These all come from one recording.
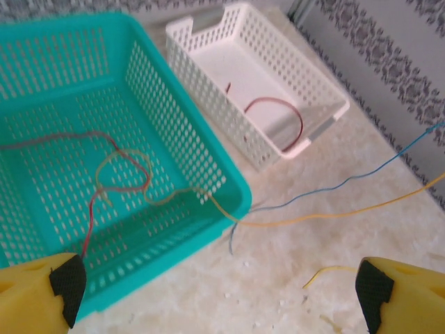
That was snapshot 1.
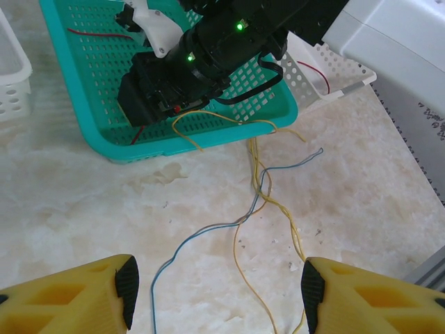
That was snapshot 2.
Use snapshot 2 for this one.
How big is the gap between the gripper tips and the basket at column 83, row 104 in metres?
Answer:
The gap is 0.208 m.
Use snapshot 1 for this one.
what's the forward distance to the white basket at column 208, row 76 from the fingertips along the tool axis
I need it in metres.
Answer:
0.372 m more.
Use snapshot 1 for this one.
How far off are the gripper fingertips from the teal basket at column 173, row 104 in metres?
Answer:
Something like 0.316 m.
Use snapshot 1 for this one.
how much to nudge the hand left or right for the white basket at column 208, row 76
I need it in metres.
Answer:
My estimate is 0.017 m left.
